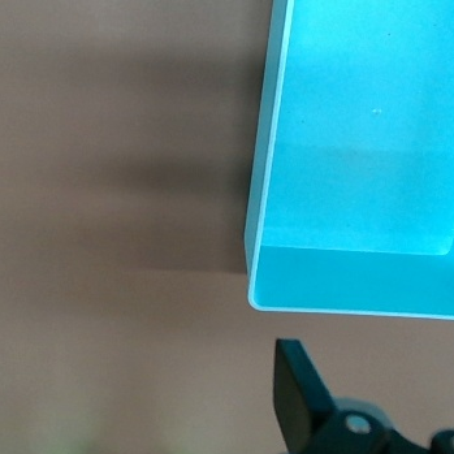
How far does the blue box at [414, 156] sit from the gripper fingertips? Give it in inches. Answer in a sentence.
The gap between the jaw tips and the blue box is about 17 in.
